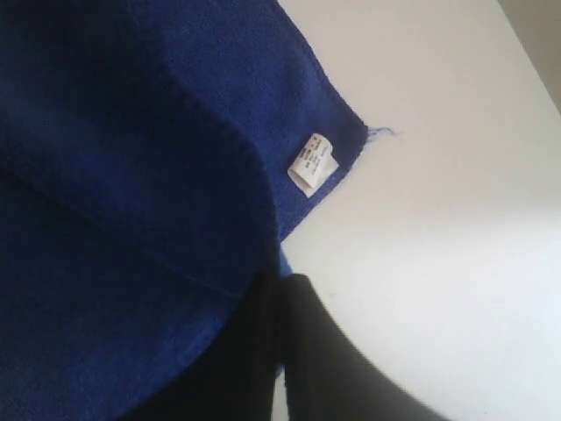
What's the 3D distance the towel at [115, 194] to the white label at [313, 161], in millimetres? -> 89 mm
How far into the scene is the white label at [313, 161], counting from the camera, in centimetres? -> 20.0 cm
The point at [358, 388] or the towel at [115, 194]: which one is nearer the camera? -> The point at [358, 388]
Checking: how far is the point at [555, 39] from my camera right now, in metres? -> 0.360 m
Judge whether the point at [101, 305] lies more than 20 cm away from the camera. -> No
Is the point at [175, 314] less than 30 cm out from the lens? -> Yes
